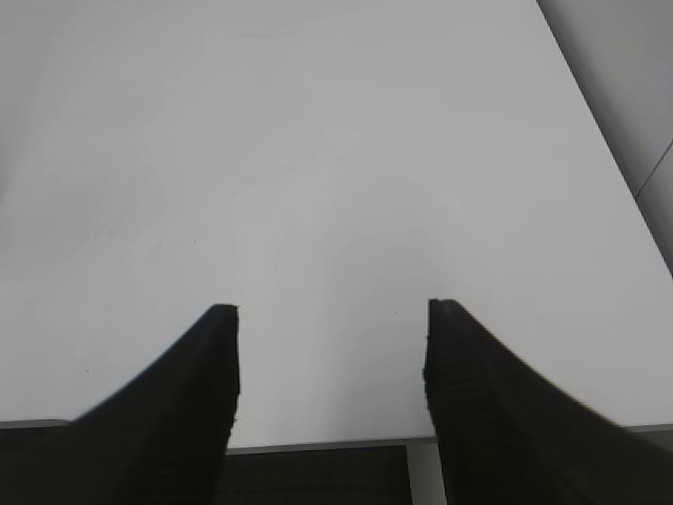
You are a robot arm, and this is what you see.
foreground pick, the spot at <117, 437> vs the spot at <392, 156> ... spot at <117, 437>
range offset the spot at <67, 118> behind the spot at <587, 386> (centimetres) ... 16
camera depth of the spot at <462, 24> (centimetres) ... 56
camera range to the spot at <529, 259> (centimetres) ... 40
